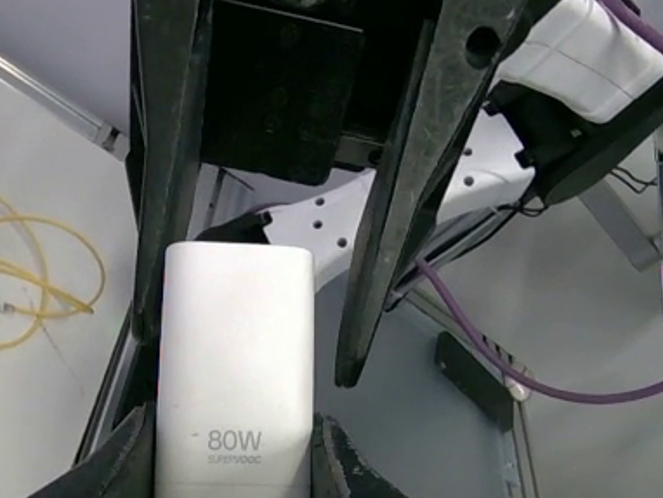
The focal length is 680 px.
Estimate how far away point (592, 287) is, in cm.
85.1
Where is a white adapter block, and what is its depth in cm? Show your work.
Position in the image: (233, 420)
Opposite edges: (158, 382), (312, 387)
Size in pixels = √((312 - 158)² + (387 - 382)²) = 154 px
True size ≈ 3.0 cm
Distance from the camera = focal length · true size / size in pixels = 680 · 3.0 / 154 = 13.2 cm
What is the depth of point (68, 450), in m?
0.485
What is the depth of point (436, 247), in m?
0.791
